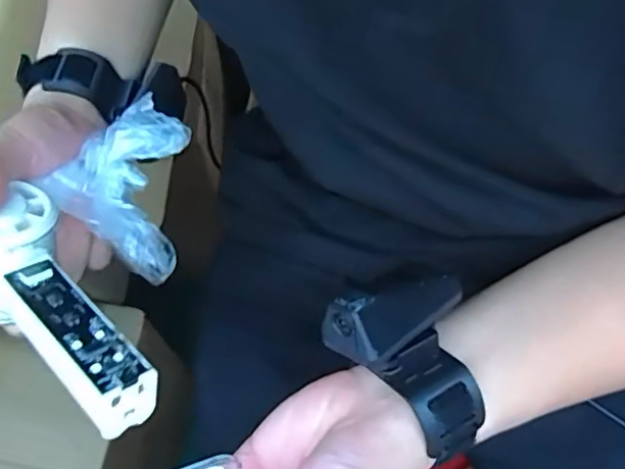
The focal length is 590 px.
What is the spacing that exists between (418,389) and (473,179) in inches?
5.03

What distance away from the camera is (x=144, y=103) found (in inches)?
13.26

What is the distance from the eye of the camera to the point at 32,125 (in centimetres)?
32.9

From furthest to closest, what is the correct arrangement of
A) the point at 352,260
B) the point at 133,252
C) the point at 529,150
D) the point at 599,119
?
1. the point at 352,260
2. the point at 133,252
3. the point at 529,150
4. the point at 599,119

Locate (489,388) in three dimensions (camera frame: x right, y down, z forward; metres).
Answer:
(0.085, 0.074, 0.278)

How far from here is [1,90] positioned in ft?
1.550

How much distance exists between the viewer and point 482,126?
0.291 meters

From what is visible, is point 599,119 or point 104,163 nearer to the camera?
point 599,119

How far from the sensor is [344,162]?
352mm

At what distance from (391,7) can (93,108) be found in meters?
0.205

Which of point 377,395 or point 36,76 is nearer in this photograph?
point 377,395

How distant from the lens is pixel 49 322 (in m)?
0.265

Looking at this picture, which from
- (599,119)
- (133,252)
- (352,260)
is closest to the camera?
(599,119)

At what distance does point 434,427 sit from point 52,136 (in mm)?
259

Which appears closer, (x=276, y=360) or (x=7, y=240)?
(x=7, y=240)

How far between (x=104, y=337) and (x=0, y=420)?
50.1cm

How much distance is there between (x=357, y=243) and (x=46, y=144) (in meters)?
0.201

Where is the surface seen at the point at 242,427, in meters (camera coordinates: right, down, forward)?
(-0.051, 0.140, 0.415)

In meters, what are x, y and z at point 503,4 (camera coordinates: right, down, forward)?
(0.075, -0.090, 0.238)

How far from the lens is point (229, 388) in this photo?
0.429 meters

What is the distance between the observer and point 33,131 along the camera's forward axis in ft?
1.074

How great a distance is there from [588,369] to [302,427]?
14.8 centimetres

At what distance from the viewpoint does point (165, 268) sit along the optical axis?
1.105ft
